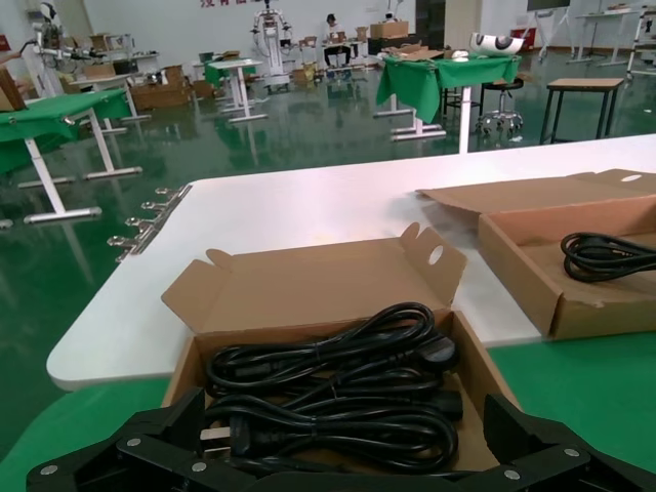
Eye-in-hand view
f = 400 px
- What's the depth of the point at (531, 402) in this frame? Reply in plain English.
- The camera sees the point at (531, 402) at a depth of 31.3 cm.
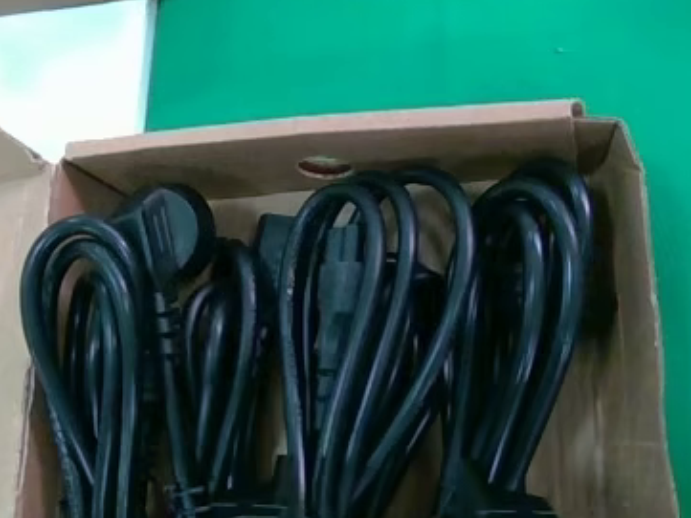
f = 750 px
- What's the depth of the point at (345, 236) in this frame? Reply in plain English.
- The camera sees the point at (345, 236) at a depth of 23.2 cm.
